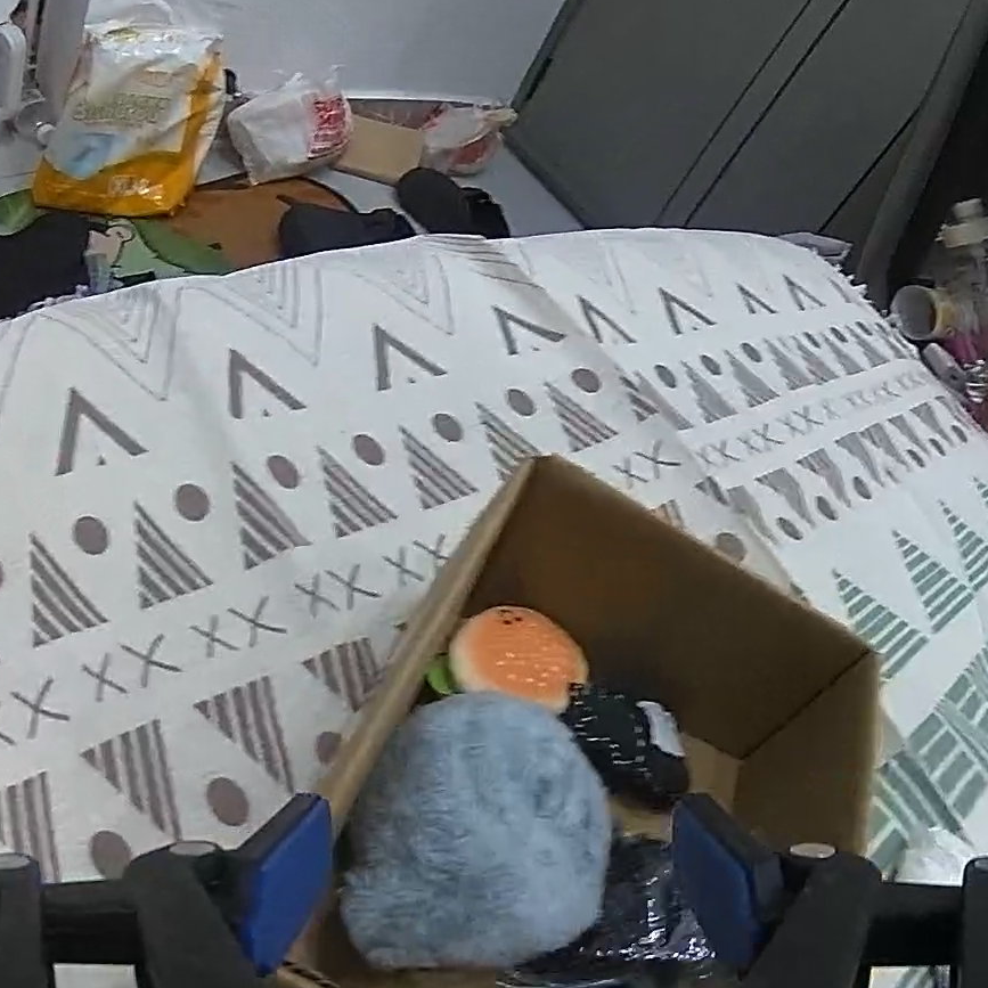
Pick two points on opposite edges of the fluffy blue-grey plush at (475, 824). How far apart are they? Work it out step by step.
Real size ≈ 7.7 cm
Opposite edges: (475, 694), (475, 965)
Size in the image = 965 - 694 = 271 px
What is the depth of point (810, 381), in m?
0.563
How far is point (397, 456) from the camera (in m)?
0.385
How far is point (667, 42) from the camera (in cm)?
122.9
